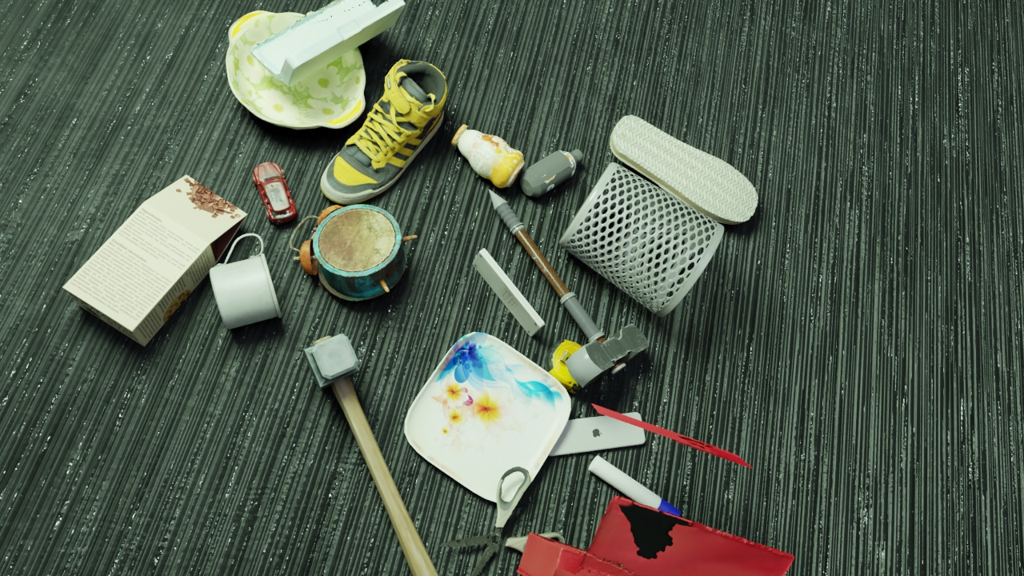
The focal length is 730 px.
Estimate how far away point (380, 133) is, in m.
0.985
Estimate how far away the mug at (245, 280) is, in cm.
92.3
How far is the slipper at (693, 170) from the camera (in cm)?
117.2
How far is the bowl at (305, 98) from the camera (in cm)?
105.3
